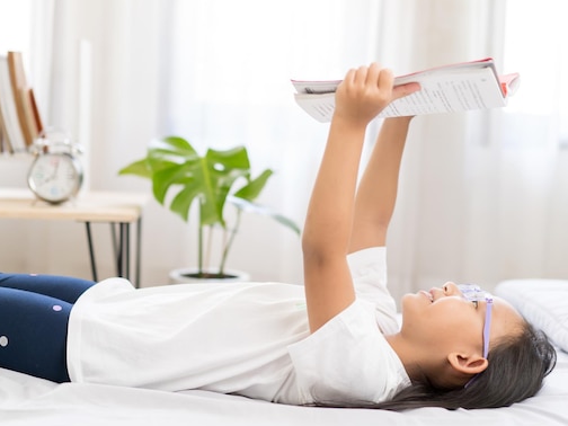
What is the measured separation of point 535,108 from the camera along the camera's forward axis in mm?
2841

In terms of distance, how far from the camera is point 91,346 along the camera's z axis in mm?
1233

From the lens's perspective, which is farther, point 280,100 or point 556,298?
point 280,100

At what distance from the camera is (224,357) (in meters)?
1.23

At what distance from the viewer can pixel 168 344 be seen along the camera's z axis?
1233 millimetres

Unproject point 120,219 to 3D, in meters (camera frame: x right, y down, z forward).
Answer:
(-0.41, 0.02, 2.02)

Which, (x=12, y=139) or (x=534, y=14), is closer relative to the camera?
(x=12, y=139)

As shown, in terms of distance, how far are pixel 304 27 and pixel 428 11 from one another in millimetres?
451

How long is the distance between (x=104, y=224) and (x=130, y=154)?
0.86 ft

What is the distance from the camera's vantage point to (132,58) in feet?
9.20

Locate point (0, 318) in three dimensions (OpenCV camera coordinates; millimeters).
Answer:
(-443, 165, 1263)

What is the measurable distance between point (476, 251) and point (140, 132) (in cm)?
126

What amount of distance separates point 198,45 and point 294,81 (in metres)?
1.73

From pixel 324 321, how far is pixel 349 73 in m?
0.35

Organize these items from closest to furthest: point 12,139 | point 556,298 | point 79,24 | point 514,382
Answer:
1. point 514,382
2. point 556,298
3. point 12,139
4. point 79,24

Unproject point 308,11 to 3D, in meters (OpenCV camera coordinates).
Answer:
(0.08, -0.69, 2.77)

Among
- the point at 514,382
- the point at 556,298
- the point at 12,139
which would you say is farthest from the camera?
the point at 12,139

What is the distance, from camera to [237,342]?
1.26m

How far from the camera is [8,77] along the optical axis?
233cm

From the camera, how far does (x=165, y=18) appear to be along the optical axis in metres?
2.81

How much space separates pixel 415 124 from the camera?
9.37ft

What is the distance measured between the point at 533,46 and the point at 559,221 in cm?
62

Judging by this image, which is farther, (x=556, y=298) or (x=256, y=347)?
(x=556, y=298)
